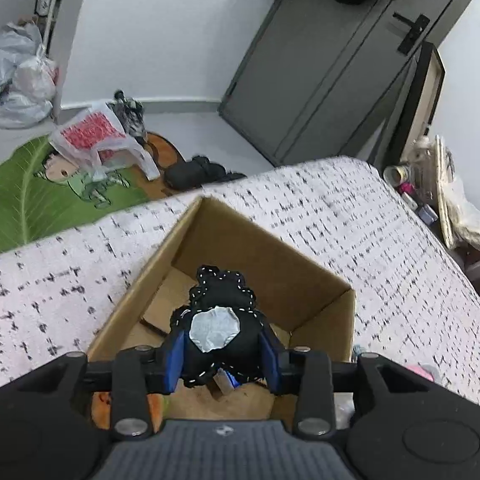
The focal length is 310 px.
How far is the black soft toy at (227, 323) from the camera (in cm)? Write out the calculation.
Physical span: about 4.3 cm
Edges: (171, 328), (265, 321)
Apparent span = sqrt((265 - 171)^2 + (328 - 321)^2) = 94 px
Distance = focal length * physical span / apparent span = 310 * 4.3 / 94 = 14.2 cm
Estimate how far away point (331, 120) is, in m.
1.223
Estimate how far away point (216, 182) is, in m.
1.154
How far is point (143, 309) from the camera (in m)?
0.248
